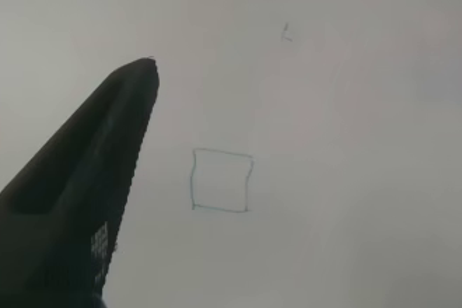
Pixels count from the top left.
how wide is the square at (223, 168), more than 20 mm?
yes
